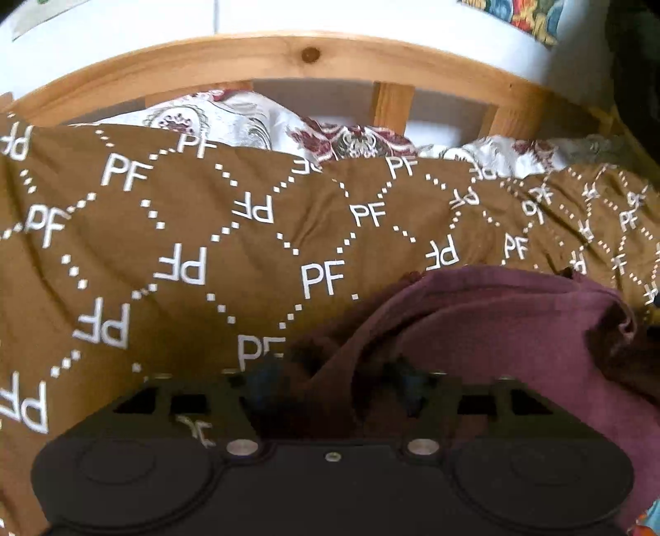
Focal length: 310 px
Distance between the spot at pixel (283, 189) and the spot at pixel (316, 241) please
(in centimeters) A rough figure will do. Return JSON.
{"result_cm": 5}
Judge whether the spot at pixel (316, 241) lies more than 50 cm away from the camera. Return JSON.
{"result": false}
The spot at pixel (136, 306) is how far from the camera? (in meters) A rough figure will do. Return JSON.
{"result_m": 0.15}
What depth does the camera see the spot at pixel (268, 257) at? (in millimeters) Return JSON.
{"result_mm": 213}
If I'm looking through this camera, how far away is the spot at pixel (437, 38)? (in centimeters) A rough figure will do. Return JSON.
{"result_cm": 31}
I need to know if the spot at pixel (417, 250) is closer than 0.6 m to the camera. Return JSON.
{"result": true}
